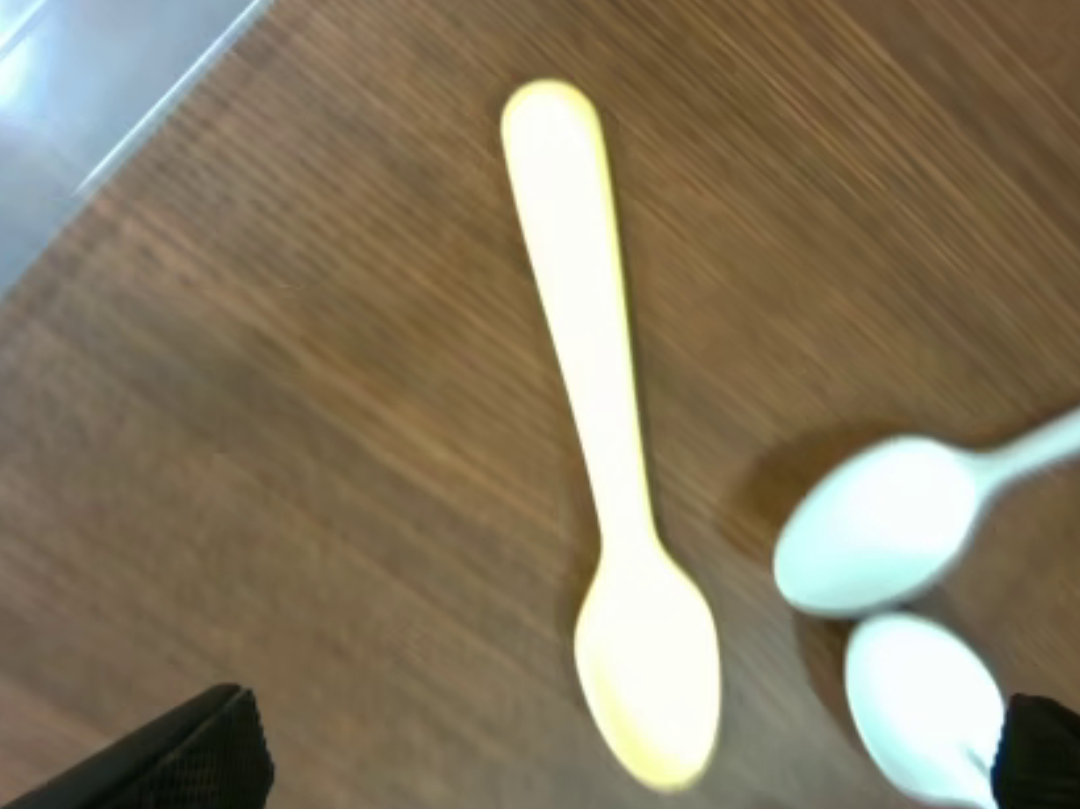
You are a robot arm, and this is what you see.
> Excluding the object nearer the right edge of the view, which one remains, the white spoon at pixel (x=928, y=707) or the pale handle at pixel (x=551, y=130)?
the pale handle
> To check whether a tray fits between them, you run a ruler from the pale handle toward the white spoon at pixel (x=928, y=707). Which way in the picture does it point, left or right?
right
